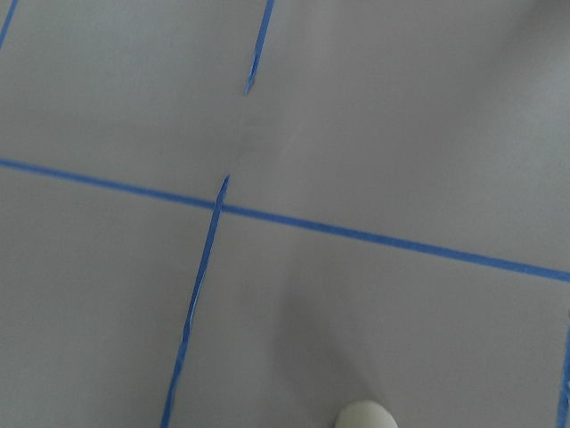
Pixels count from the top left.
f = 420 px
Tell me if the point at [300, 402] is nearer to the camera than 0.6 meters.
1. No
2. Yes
2
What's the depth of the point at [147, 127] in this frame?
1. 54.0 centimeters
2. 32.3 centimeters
1
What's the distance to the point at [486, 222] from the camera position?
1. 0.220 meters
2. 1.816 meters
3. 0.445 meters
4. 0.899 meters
3
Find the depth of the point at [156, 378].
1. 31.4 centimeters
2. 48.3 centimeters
2
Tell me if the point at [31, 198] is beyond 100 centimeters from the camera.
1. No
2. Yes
1
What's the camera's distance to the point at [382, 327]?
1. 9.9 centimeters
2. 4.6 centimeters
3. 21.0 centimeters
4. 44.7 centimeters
4
